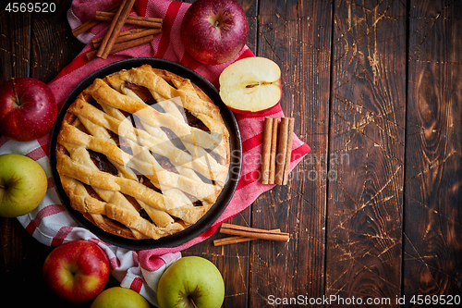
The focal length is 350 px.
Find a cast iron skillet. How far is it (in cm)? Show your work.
Pixel: (222, 196)
Opposite edges: (137, 59), (174, 246)
Apparent span = √((174 − 137)² + (246 − 59)²) = 191 px
Real span ≈ 23.1 cm
Distance = focal length × real span / apparent span = 350 × 23.1 / 191 = 42.3 cm
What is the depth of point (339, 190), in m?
0.46
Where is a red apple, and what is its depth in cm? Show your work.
Pixel: (77, 271)
Opposite edges: (43, 276), (109, 265)
Apparent span = √((109 − 43)² + (276 − 265)²) = 67 px
Real span ≈ 7.3 cm
Distance = focal length × real span / apparent span = 350 × 7.3 / 67 = 38.1 cm
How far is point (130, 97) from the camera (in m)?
0.40
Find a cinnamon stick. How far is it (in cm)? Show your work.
Pixel: (128, 35)
Opposite edges: (92, 43), (160, 29)
Apparent span = √((160 − 92)² + (43 − 29)²) = 69 px
Real span ≈ 8.5 cm
Distance = focal length × real span / apparent span = 350 × 8.5 / 69 = 43.1 cm
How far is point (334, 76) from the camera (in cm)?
46.1
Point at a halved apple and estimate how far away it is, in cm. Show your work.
Pixel: (250, 85)
Opposite edges: (220, 93), (280, 78)
Apparent span = √((280 − 220)² + (93 − 78)²) = 62 px
Real span ≈ 7.4 cm
Distance = focal length × real span / apparent span = 350 × 7.4 / 62 = 41.8 cm
